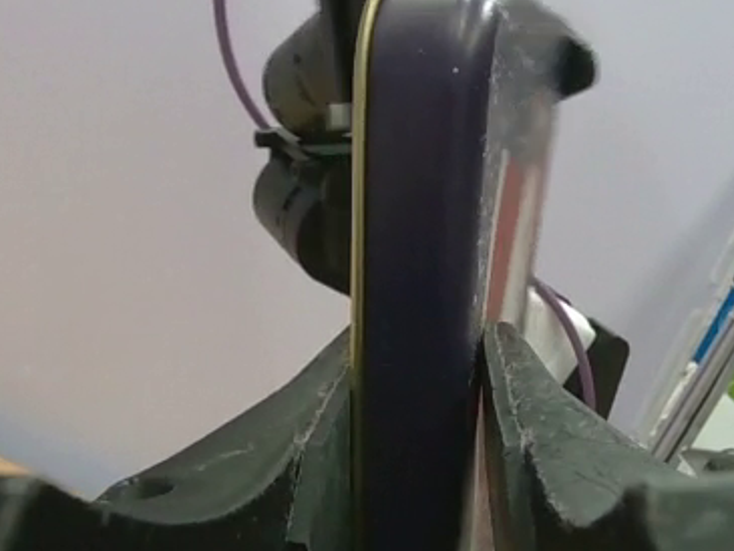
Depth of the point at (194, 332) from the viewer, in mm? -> 894 mm
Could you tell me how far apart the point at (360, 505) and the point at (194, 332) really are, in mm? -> 793 mm
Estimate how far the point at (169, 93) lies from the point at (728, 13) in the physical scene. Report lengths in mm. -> 635 mm
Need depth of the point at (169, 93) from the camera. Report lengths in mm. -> 845 mm
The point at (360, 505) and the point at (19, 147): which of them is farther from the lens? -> the point at (19, 147)
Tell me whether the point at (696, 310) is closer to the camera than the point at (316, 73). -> nope
